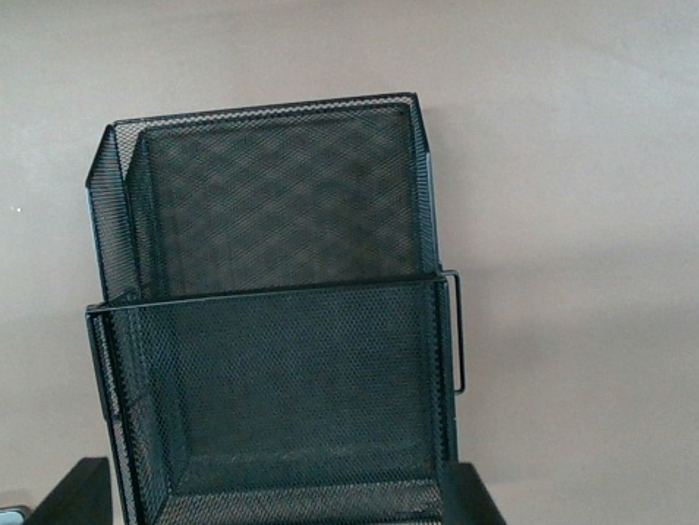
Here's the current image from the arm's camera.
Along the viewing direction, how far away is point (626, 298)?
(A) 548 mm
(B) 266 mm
A
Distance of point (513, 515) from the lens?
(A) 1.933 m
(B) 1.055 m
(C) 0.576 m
C
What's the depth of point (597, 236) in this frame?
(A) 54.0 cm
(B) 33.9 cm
A
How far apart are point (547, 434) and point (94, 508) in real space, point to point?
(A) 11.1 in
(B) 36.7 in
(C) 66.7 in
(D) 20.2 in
D
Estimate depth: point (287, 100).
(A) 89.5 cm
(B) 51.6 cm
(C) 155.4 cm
B
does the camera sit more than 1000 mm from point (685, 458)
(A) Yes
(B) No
B
